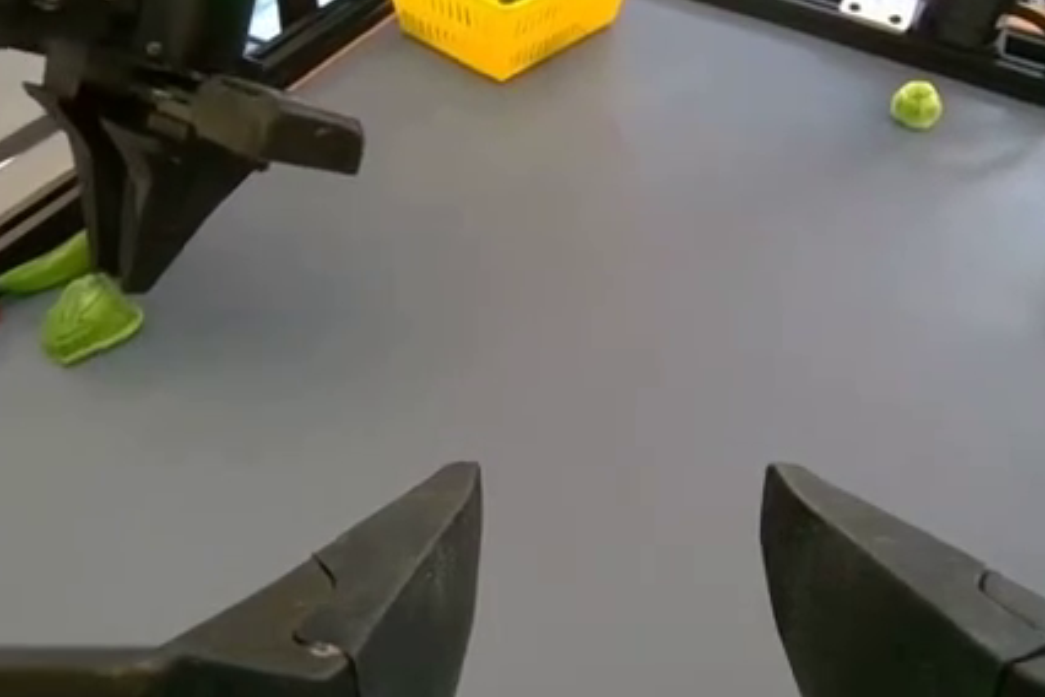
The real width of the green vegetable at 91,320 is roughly 38mm.
